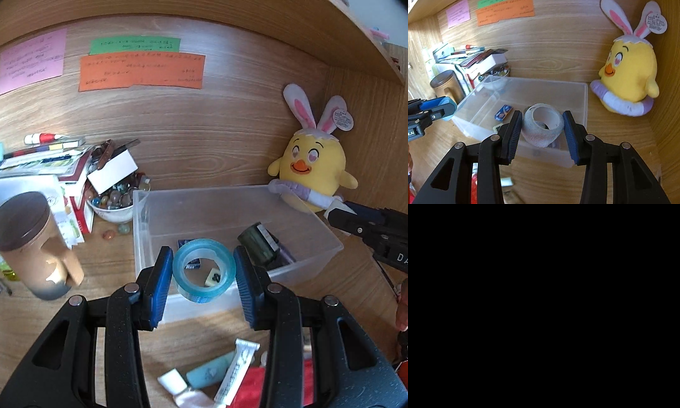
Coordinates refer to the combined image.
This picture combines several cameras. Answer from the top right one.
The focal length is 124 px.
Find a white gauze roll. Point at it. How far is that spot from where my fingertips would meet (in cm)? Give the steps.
Where the fingertips would meet: at (542, 118), depth ≈ 12.9 cm
White gauze roll: at (541, 135), depth ≈ 9.8 cm
Forward = object depth − fingertip depth = 9.8 − 12.9 = -3.1 cm
Right of the fingertips ≈ -0.1 cm
Down from the fingertips ≈ 0.7 cm
Distance = √(forward² + right² + down²) = √((-3.1)² + (-0.1)² + 0.7²) = 3.2 cm
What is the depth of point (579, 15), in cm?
27.7
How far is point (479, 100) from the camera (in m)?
0.29
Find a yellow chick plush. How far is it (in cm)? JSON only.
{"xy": [629, 75], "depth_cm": 18.4}
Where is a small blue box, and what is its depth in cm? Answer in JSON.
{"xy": [503, 112], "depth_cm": 29.1}
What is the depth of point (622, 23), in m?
0.22
